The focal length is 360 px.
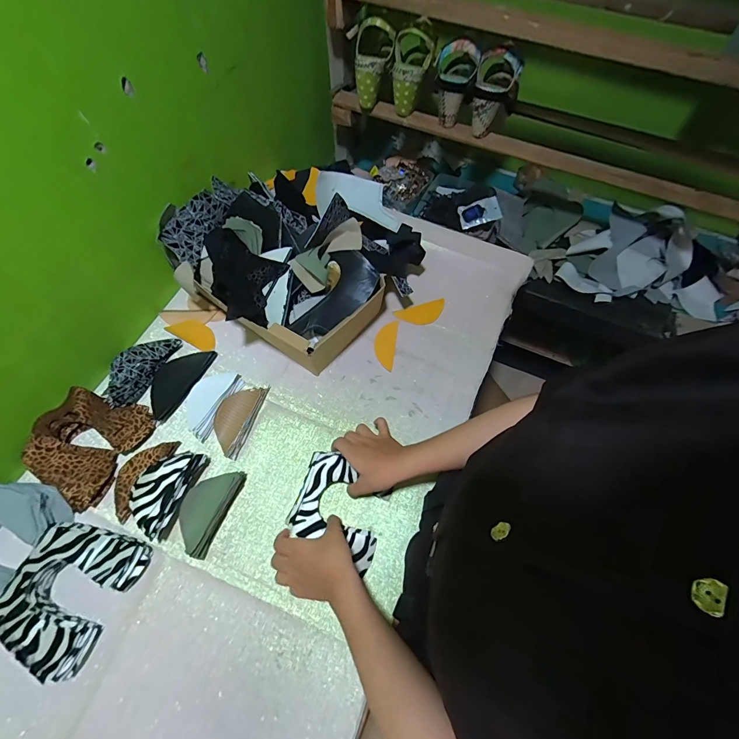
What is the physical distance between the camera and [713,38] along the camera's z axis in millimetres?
539

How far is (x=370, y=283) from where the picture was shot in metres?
0.615

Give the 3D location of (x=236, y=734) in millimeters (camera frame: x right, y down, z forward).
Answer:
(-161, 441, 439)

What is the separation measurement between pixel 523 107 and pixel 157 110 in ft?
2.370

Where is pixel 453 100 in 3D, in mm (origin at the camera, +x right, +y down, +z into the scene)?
(164, -526, 711)

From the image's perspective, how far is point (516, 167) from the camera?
1.010 meters

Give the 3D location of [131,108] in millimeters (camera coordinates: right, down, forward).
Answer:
(-326, -357, 497)

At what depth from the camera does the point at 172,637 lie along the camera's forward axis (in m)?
0.478

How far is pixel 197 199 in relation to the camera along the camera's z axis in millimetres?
635

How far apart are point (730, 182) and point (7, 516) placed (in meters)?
1.398

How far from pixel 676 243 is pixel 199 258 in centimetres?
104.7

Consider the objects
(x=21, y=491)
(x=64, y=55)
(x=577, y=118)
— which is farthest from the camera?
(x=577, y=118)

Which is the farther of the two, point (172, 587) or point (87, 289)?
point (87, 289)

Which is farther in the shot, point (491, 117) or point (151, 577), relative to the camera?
point (491, 117)

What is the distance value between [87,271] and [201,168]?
0.864 ft

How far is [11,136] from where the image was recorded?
43.0cm

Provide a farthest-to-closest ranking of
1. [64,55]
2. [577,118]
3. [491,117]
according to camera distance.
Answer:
[577,118] > [491,117] > [64,55]

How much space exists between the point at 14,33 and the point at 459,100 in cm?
66.4

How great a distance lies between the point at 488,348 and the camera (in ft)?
2.274

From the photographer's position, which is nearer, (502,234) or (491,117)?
(491,117)

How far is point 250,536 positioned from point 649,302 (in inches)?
38.85

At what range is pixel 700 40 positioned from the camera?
0.544 m

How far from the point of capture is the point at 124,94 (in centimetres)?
48.1
